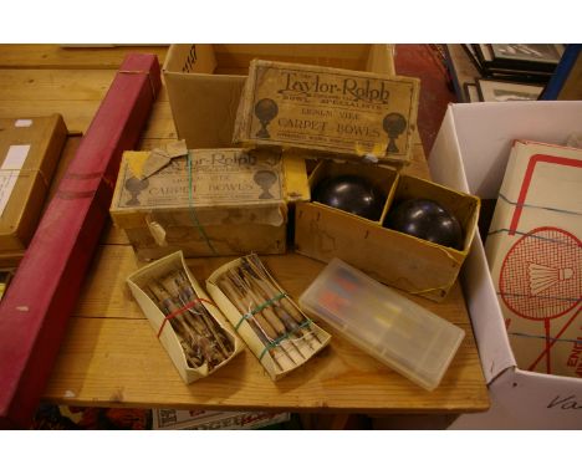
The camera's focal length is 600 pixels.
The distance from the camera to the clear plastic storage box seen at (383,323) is 61.9 centimetres.
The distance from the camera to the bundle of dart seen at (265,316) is 62.1 centimetres.
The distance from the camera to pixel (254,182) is 63.5 centimetres.
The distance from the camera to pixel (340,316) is 62.3 centimetres.
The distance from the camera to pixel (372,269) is 65.3 centimetres.
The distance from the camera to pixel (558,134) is 78.3 centimetres.
